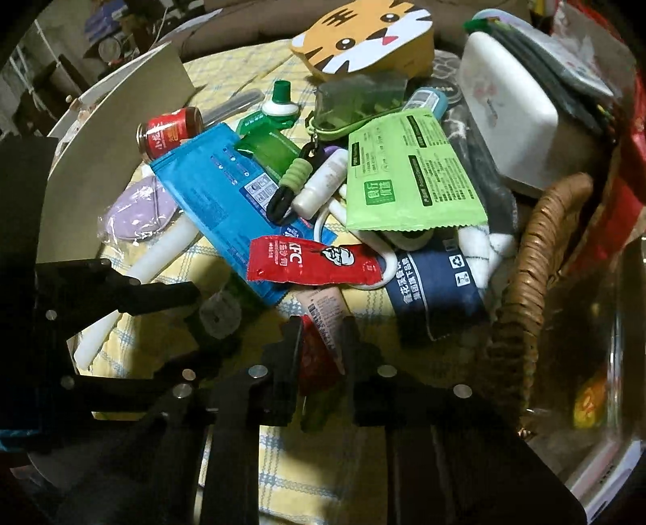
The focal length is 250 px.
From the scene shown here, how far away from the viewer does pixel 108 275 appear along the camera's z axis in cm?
11.1

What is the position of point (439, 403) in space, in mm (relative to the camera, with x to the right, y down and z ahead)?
(37, 45, 62)

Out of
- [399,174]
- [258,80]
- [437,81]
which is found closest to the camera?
[399,174]

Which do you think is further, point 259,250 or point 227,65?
point 227,65

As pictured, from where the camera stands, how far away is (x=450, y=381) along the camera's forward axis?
0.394 feet

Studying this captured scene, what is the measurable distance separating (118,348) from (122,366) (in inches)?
0.67

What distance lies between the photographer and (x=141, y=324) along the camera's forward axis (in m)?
0.158

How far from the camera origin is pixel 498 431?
0.045m

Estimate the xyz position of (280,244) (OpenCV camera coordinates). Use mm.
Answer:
(-23, -9, 140)

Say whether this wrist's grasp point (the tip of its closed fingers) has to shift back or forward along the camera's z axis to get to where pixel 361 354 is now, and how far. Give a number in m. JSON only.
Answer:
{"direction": "back", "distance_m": 0.039}

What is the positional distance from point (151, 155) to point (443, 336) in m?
0.282

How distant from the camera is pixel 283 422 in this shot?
2.49 inches

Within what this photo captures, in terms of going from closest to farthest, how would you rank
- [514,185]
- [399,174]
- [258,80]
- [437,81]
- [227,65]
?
[399,174] → [514,185] → [437,81] → [258,80] → [227,65]

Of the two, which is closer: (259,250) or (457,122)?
(259,250)

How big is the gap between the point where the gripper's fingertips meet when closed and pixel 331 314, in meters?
0.011

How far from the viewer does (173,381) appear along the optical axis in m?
0.093

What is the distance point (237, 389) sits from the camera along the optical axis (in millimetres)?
68

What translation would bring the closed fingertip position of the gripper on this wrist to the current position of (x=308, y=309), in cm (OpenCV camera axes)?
(-0.9, -0.8, 1.7)

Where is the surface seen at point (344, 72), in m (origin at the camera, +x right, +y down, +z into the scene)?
(0.020, -0.161, 0.169)

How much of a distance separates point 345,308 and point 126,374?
186 mm

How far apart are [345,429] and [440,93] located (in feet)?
0.938

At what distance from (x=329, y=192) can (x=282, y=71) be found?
0.788 ft

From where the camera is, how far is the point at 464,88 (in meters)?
0.182

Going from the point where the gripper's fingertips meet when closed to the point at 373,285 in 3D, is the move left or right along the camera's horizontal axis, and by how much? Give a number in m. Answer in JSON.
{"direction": "right", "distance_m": 0.029}

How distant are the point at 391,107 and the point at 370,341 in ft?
0.617

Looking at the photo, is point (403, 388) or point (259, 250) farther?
point (259, 250)

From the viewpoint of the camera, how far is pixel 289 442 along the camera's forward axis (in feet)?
0.397
